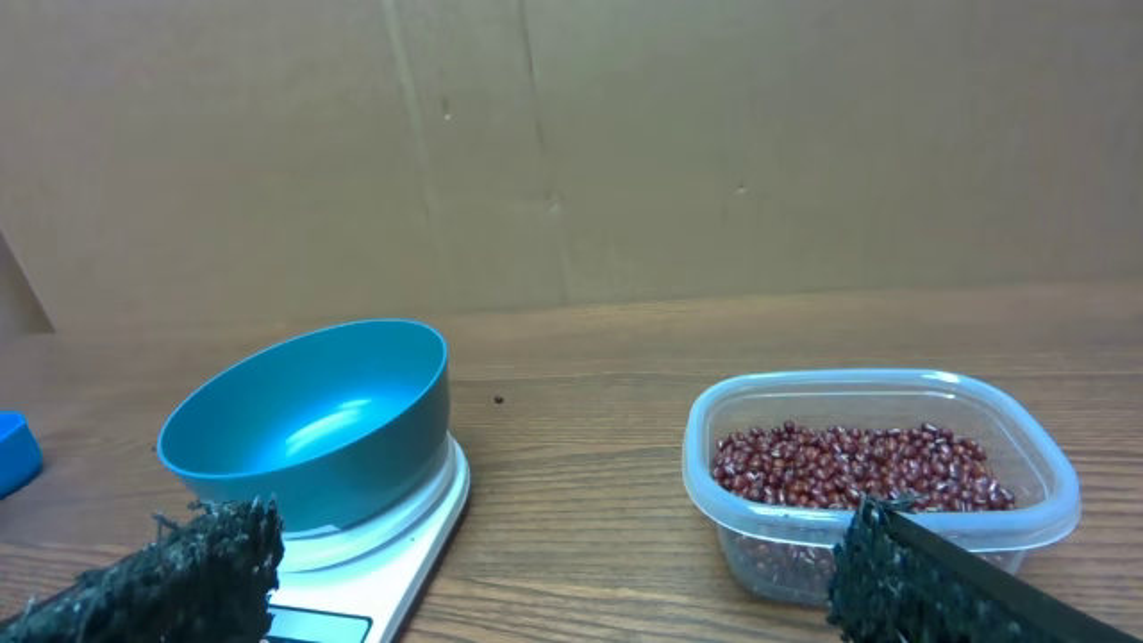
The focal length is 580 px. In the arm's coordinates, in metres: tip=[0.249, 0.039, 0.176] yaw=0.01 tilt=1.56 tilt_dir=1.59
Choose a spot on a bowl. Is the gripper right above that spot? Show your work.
Bowl: at (311, 427)
Where the gripper would land: below the picture
Offset right in the picture ≈ -0.206 m
Offset up in the picture ≈ 0.262 m
Picture right, in the arm's axes = (cos(yaw), sin(yaw)) = (cos(0.01), sin(0.01)) = (1.000, 0.010)
Picture up, in the arm's axes = (-sin(yaw), cos(yaw)) = (-0.010, 1.000)
Move = offset right × picture right + offset up × picture up = -0.206 × (1.000, 0.010) + 0.262 × (-0.010, 1.000) = (-0.209, 0.260) m
New position = tip + move = (0.249, 0.039) + (-0.209, 0.260) = (0.040, 0.299) m
Distance to move = √((-0.209)² + 0.260²) = 0.334 m
Lined up (within 0.02 m)? 0.334 ≥ 0.02, so no
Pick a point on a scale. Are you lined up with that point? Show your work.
Scale: at (354, 570)
Where the gripper would land: below the picture
Offset right in the picture ≈ -0.143 m
Offset up in the picture ≈ 0.151 m
Picture right, in the arm's axes = (cos(yaw), sin(yaw)) = (cos(0.01), sin(0.01)) = (1.000, 0.010)
Picture up, in the arm's axes = (-sin(yaw), cos(yaw)) = (-0.010, 1.000)
Move = offset right × picture right + offset up × picture up = -0.143 × (1.000, 0.010) + 0.151 × (-0.010, 1.000) = (-0.145, 0.150) m
New position = tip + move = (0.249, 0.039) + (-0.145, 0.150) = (0.104, 0.189) m
Distance to move = √((-0.145)² + 0.150²) = 0.209 m
Lined up (within 0.02 m)? 0.209 ≥ 0.02, so no
